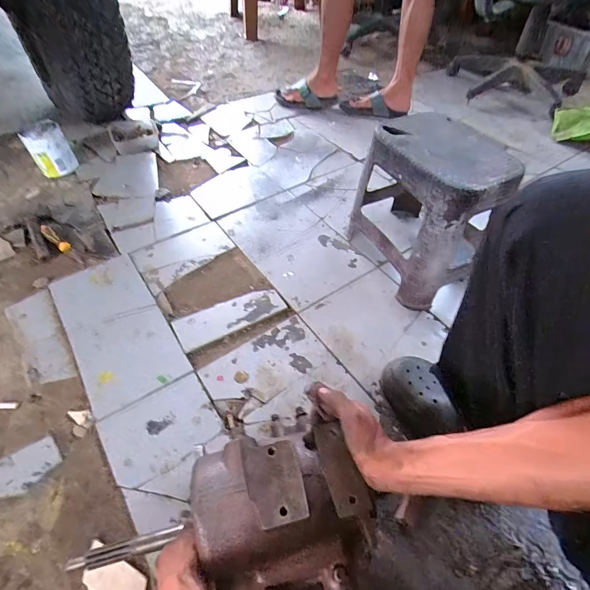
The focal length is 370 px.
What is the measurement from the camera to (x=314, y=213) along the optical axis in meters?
1.05

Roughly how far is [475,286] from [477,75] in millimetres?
1399

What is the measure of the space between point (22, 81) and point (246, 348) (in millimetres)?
1451

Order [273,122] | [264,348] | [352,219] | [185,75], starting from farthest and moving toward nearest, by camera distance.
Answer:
[185,75]
[273,122]
[352,219]
[264,348]

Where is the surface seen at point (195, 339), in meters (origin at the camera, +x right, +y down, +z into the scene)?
(-0.212, 0.095, 0.779)

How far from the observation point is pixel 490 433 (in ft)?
1.16

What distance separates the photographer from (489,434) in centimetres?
35.5

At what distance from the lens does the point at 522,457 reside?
1.074 feet

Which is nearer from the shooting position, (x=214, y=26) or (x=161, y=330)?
(x=161, y=330)

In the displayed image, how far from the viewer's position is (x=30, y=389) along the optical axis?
2.328 ft

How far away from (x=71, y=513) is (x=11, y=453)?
0.513 ft

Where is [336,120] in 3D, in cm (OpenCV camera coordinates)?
(15.5, -65.5, 137.5)

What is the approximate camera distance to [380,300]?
0.86m

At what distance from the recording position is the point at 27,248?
0.94m

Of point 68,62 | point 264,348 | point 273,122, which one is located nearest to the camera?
point 264,348

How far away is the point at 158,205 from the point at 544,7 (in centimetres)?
148.7

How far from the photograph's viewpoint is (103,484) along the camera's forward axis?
1.979 feet

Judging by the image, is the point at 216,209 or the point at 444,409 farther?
the point at 216,209

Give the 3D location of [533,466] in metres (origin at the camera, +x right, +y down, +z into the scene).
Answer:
(0.209, 0.150, 0.322)

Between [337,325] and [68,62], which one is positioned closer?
[337,325]

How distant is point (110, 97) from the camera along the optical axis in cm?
116.9

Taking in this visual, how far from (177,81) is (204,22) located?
685mm

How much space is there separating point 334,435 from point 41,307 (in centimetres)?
72.8
